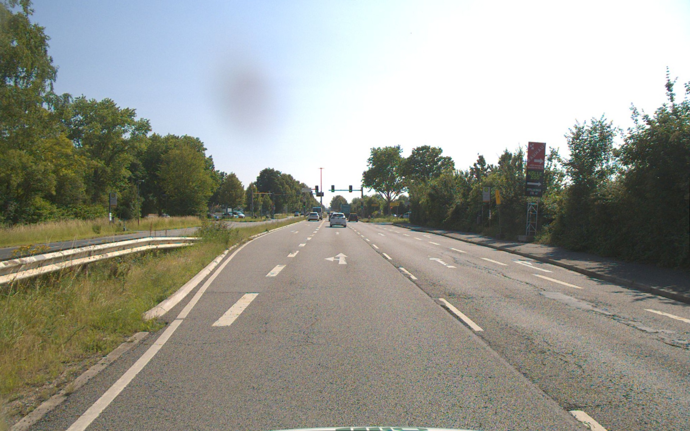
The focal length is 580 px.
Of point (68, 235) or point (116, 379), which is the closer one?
point (116, 379)

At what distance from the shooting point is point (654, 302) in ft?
37.2

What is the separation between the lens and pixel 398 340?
24.2 feet

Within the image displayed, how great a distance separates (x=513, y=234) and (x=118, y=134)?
194 feet

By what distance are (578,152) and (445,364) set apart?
21996 millimetres

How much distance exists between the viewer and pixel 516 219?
37150 millimetres

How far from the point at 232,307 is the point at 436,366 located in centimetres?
472

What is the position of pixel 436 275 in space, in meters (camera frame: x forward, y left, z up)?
(15.05, -2.21, -1.56)

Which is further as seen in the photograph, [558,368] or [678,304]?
[678,304]

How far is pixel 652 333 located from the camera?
26.7ft

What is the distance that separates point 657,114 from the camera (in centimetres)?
1675

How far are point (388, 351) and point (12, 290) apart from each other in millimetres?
5300

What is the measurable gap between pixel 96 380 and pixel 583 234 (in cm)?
2285

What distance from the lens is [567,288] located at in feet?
43.2

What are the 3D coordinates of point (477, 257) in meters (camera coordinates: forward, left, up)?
(21.10, -4.62, -1.59)

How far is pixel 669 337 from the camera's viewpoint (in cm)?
795

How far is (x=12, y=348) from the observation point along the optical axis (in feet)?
20.1

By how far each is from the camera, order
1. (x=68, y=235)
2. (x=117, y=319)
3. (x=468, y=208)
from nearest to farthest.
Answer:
(x=117, y=319)
(x=68, y=235)
(x=468, y=208)

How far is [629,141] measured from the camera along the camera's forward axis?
18916mm

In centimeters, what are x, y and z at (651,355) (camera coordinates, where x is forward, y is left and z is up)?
(683, -354, -161)

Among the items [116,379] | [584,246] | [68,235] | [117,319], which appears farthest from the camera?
[68,235]

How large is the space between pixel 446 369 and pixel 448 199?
2104 inches

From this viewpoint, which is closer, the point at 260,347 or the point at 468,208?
the point at 260,347
